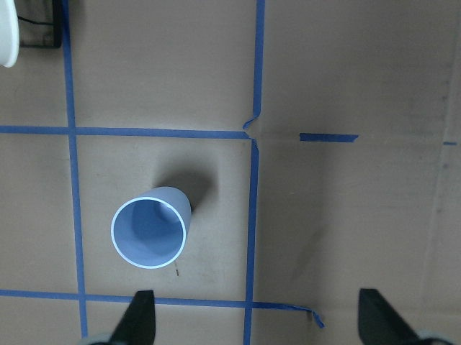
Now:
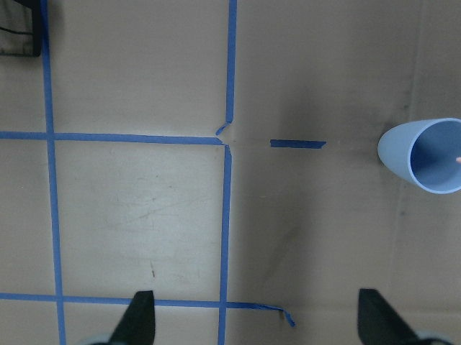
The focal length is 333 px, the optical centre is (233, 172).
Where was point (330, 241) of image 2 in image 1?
[362, 240]
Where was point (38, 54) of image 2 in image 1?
[59, 46]
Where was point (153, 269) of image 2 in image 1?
[177, 267]
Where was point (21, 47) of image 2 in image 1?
[42, 38]
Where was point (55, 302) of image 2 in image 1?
[77, 301]
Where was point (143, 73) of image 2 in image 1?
[167, 65]
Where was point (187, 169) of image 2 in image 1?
[213, 165]
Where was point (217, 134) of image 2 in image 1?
[243, 128]
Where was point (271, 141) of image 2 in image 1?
[301, 134]
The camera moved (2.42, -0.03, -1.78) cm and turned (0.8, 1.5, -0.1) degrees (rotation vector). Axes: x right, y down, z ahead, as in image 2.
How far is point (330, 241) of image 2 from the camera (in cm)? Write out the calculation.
Match in image 1: (362, 240)
Lens distortion: small
With the camera's turn undone = (362, 240) rotated by (-0.8, -1.5, 0.1) degrees = (352, 244)
Shift in x = 352 − 330 = 22 px
Pixels from centre = 352 − 233 = 119 px
Depth = (focal length × move right − pixels from centre × move ahead) / shift = (333 × 2.42 − 119 × (-1.78)) / 22 = (805.86 − (-211.82)) / 22 = 1017.68 / 22 = 46.3 cm
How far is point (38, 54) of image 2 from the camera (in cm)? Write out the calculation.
Match in image 1: (59, 46)
Lens distortion: small
With the camera's turn undone = (59, 46) rotated by (-0.8, -1.5, 0.1) degrees = (49, 49)
Shift in x = 49 − 38 = 11 px
Pixels from centre = 49 − 233 = -184 px
Depth = (focal length × move right − pixels from centre × move ahead) / shift = (333 × 2.42 − (-184) × (-1.78)) / 11 = (805.86 − 327.52) / 11 = 478.34 / 11 = 43.5 cm
